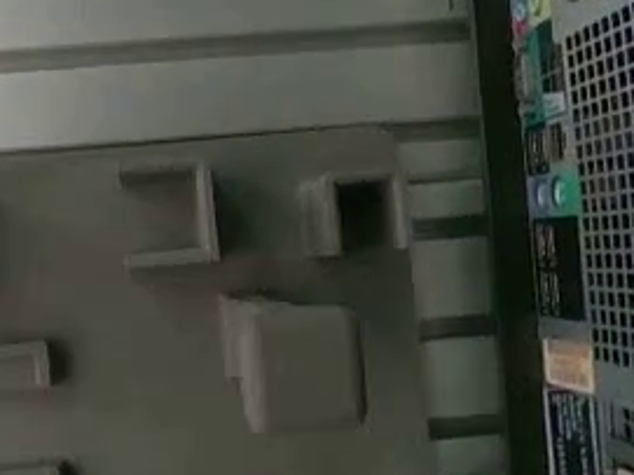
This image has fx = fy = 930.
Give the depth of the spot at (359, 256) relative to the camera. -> roughly 14.5 inches
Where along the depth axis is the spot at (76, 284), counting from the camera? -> roughly 13.7 inches
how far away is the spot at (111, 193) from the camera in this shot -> roughly 13.8 inches
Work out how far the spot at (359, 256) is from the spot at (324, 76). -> roughly 2.9 inches
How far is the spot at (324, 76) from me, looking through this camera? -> roughly 14.8 inches
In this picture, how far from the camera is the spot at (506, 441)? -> roughly 14.7 inches
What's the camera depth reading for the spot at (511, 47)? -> roughly 14.4 inches
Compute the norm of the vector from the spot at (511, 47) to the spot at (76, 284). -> roughly 7.4 inches
